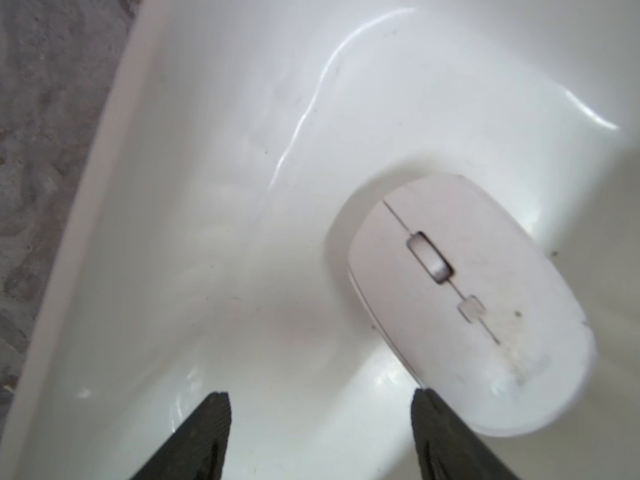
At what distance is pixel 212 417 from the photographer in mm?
80

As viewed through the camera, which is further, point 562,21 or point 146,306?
point 146,306

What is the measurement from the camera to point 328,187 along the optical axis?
109 mm

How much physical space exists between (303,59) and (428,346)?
0.104 meters

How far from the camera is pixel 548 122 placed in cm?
10.0

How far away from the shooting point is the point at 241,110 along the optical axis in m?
0.106

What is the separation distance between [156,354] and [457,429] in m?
0.126

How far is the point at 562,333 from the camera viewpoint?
3.34 inches

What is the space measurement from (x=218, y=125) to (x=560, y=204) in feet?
0.443

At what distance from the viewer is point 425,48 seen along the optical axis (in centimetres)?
9.8

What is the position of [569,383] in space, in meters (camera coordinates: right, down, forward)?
(0.079, 0.043, 0.086)

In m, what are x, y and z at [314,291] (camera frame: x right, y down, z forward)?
(-0.003, 0.021, 0.118)

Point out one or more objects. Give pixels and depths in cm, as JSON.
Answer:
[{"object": "shallow white plastic storage box", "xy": [190, 163], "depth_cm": 11.1}, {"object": "thin white wireless mouse", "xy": [470, 303], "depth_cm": 8.8}]

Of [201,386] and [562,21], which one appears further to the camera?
[201,386]

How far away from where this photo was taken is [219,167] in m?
0.111

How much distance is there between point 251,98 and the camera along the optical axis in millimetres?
104

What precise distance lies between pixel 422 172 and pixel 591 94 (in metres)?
0.062
